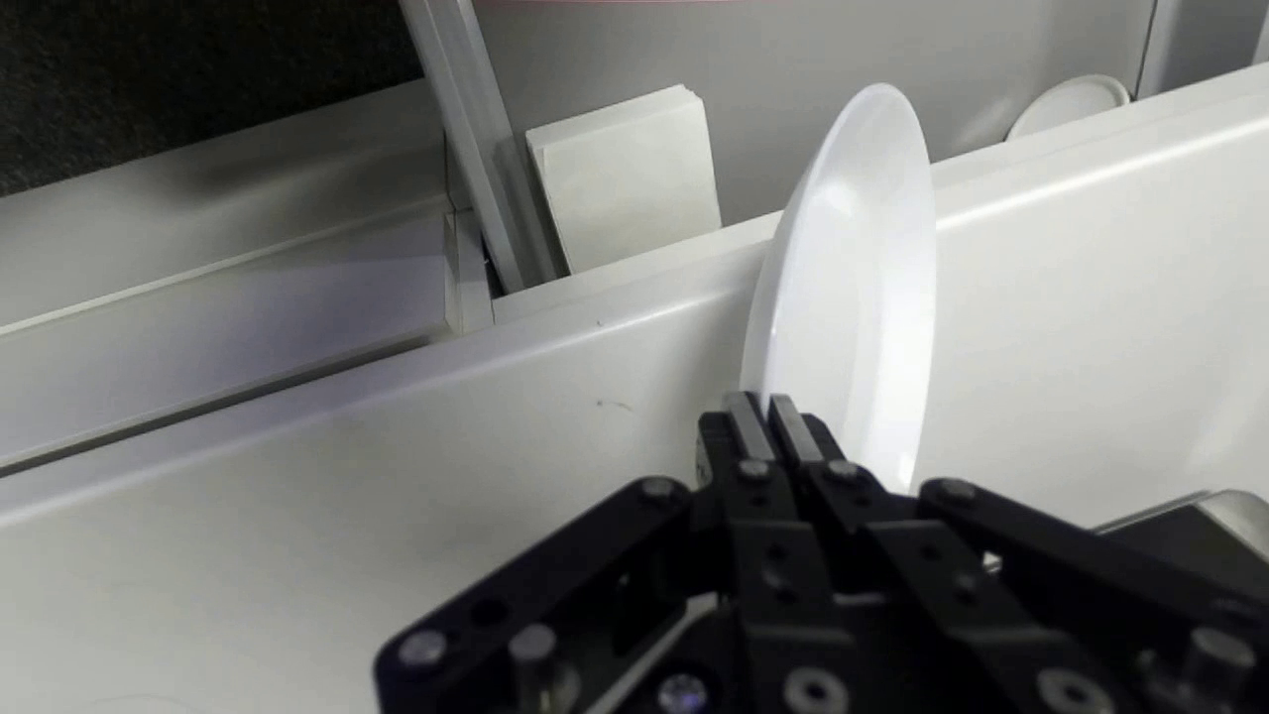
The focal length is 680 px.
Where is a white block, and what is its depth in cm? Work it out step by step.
Position in the image: (623, 160)
Opposite edges: (548, 202), (711, 153)
Size in pixels = √((711 - 548)² + (202 - 153)²) = 170 px
Physical size ≈ 10.8 cm
Distance = focal length × physical size / size in pixels = 680 × 10.8 / 170 = 43.2 cm
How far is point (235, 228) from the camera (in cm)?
56.2
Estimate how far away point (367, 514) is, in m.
0.329
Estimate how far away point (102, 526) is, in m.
0.299
